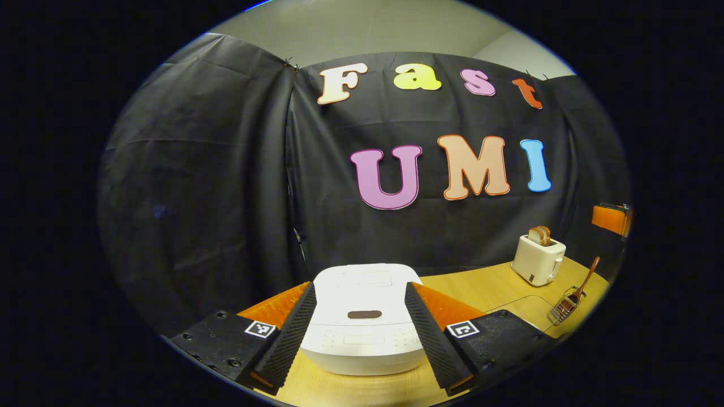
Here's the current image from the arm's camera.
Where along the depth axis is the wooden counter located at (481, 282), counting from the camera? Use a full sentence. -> The distance from the camera to the wooden counter located at (481, 282) is 50.8 cm.
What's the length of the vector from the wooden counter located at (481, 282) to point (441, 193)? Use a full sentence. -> The distance from the wooden counter located at (481, 282) to point (441, 193) is 44.0 cm.
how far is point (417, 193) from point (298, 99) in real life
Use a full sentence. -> The Euclidean distance from point (298, 99) to point (417, 193) measures 82.7 cm.
